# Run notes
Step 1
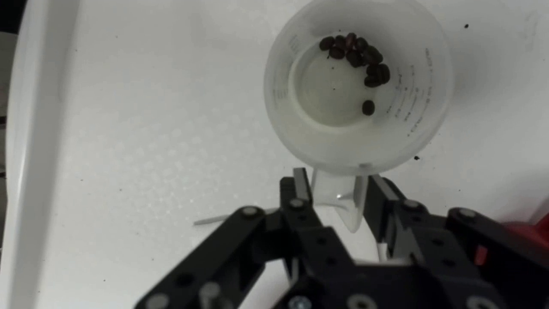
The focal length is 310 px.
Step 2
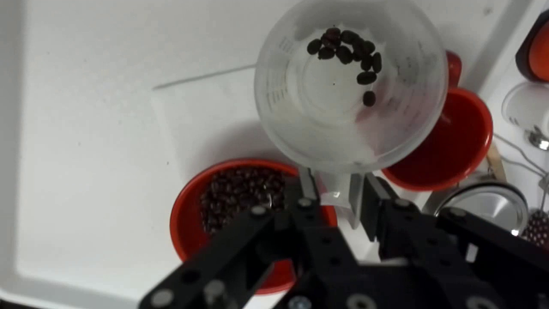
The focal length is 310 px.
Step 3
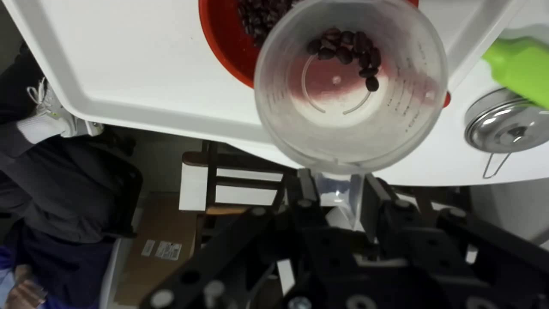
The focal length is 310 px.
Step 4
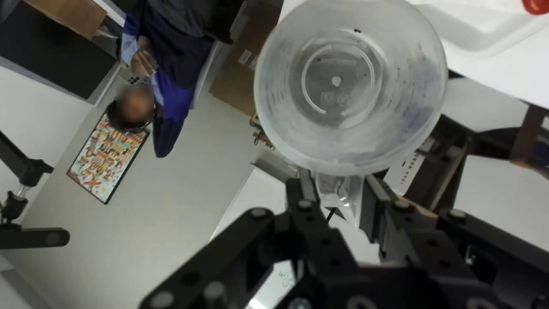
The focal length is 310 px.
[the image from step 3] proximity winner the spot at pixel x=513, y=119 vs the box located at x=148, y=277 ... the spot at pixel x=513, y=119
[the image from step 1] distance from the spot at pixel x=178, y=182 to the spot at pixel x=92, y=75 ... 10.4 centimeters
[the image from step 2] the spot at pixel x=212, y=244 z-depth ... 10.3 centimeters
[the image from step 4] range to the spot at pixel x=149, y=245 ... 185.8 centimeters
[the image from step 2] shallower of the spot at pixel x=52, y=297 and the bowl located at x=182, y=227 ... the bowl located at x=182, y=227
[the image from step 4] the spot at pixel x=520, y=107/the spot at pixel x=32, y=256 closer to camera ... the spot at pixel x=520, y=107
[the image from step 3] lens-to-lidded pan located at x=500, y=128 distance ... 41.8 centimeters
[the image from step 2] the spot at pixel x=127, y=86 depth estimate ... 30.9 centimeters
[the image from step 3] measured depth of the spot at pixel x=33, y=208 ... 130.6 centimeters
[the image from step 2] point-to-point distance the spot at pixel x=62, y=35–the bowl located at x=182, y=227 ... 21.3 centimeters
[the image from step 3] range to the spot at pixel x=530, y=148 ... 44.9 centimeters
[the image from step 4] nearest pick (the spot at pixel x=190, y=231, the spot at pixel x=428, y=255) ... the spot at pixel x=428, y=255
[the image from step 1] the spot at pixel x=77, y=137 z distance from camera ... 25.4 centimeters
